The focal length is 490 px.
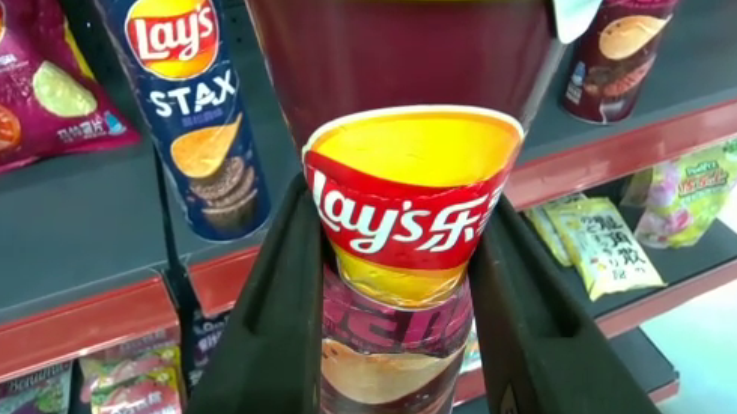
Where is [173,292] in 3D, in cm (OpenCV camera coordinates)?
(-14.1, 6.2, 35.4)

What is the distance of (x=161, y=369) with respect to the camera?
687mm

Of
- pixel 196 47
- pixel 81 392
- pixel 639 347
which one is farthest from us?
pixel 639 347

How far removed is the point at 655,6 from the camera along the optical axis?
38.7 cm

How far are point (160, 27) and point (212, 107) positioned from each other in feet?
0.175

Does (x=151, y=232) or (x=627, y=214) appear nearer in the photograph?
(x=151, y=232)

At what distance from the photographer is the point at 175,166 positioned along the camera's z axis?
31.4 centimetres

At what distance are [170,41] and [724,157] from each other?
855 mm

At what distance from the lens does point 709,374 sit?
125.1cm

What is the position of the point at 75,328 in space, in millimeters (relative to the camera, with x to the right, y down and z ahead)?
(-201, 84, 334)

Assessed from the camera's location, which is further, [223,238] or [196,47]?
[223,238]

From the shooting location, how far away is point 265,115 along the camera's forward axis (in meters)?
0.468

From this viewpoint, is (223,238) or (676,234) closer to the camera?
(223,238)

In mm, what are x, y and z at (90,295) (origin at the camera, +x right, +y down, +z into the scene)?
(-190, 61, 332)

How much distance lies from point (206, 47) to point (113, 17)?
0.047 m

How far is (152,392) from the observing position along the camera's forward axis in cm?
65.9

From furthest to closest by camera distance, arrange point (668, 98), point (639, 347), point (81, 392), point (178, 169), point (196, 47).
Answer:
1. point (639, 347)
2. point (81, 392)
3. point (668, 98)
4. point (178, 169)
5. point (196, 47)

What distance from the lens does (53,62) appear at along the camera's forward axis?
0.434 metres

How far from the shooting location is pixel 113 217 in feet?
1.256

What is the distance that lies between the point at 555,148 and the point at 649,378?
37.51 inches

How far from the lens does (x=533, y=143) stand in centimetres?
41.9

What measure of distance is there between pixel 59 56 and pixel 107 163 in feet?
0.385

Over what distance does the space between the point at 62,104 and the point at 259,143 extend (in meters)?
0.172
